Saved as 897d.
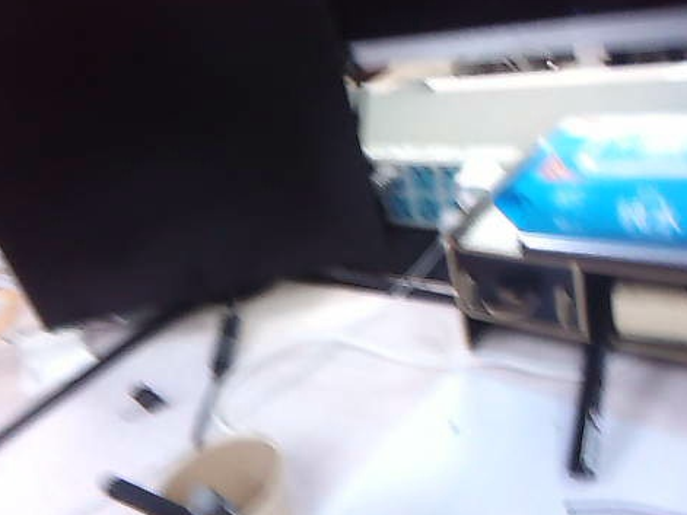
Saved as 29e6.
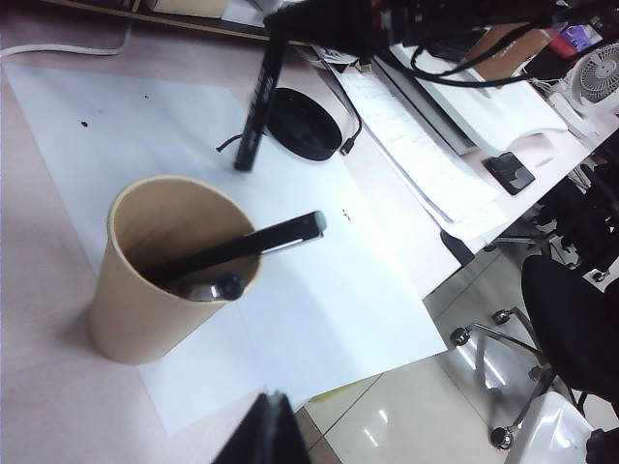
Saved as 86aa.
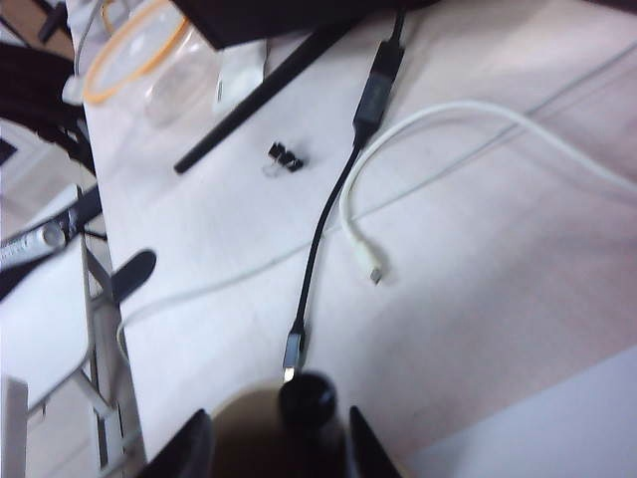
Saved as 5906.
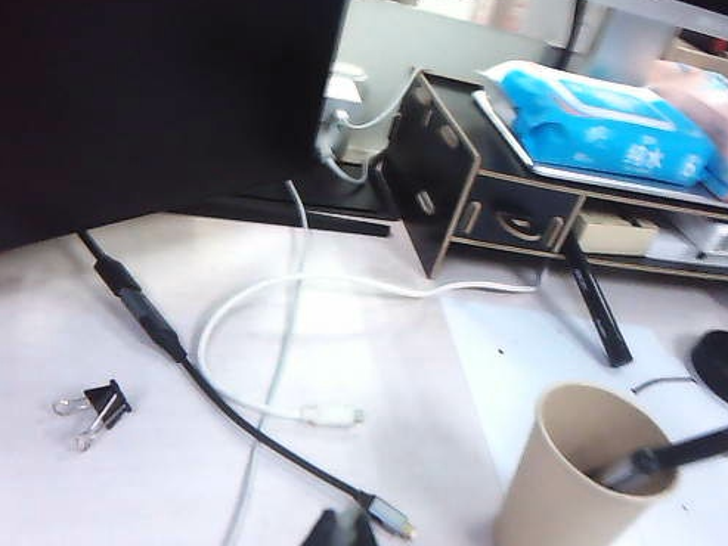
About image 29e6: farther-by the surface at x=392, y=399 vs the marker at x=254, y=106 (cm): 102.5
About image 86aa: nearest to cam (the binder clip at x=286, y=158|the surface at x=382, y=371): surface at x=382, y=371
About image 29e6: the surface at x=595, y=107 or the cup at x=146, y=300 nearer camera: cup at x=146, y=300
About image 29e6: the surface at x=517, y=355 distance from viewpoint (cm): 195.3
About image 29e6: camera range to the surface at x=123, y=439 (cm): 22.7
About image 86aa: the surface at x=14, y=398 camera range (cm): 43.6
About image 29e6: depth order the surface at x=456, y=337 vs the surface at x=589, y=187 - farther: surface at x=589, y=187
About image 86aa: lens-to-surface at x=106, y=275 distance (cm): 140.2
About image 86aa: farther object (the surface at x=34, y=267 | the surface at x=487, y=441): surface at x=34, y=267
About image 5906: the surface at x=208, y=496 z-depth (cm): 35.1
